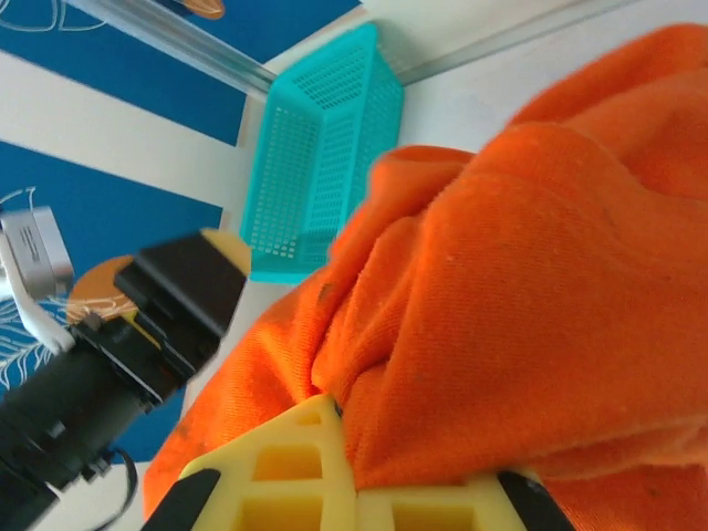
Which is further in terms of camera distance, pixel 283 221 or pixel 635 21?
pixel 283 221

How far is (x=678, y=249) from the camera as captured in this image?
0.075 m

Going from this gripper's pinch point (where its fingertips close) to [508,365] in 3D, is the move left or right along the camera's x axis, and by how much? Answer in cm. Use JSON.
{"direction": "right", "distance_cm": 2.2}

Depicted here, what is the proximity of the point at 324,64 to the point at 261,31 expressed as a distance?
0.106 m

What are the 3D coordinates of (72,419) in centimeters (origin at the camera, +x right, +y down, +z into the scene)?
(-13.6, 7.5, 20.9)

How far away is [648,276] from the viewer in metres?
0.070

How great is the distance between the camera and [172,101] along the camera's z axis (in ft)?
2.207

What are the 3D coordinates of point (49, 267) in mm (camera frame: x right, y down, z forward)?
(-170, 1, 242)

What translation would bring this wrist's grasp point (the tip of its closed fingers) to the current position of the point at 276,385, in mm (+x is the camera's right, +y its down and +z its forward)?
(-18, -7, 2)

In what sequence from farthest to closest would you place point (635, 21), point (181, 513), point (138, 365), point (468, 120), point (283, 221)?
1. point (283, 221)
2. point (468, 120)
3. point (635, 21)
4. point (138, 365)
5. point (181, 513)

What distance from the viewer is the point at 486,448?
0.061 m

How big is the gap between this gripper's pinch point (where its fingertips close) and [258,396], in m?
0.023

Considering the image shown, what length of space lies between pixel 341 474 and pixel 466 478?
1.8cm

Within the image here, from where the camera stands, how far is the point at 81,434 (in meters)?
0.211

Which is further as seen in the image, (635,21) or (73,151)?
(73,151)

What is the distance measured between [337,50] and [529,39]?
25.4 cm

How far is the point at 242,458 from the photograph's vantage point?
0.066 metres

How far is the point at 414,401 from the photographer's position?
63mm

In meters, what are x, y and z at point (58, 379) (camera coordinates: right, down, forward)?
(-0.146, 0.057, 0.214)

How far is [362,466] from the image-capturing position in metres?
0.063

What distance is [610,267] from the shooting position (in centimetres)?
6.9

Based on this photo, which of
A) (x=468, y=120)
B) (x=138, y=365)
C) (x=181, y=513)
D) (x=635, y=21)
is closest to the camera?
(x=181, y=513)

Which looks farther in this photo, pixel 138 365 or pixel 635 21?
pixel 635 21

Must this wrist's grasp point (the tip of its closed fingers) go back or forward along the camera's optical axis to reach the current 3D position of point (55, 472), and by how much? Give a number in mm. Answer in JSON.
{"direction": "forward", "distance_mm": 110}

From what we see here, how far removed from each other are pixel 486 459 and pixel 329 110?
765mm

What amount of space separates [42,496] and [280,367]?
0.614 feet

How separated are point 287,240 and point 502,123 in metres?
0.398
